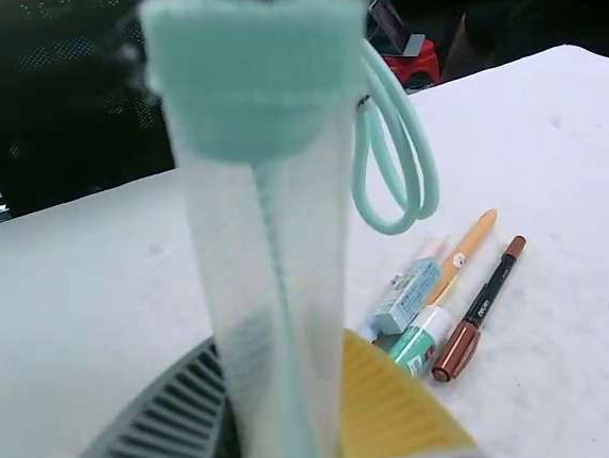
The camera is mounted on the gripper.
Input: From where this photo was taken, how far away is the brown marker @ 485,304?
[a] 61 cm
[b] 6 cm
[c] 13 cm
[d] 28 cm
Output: [d]
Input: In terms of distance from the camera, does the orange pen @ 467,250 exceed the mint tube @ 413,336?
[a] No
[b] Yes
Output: [b]
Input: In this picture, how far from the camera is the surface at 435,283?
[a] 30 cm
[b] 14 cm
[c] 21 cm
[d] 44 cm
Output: [a]
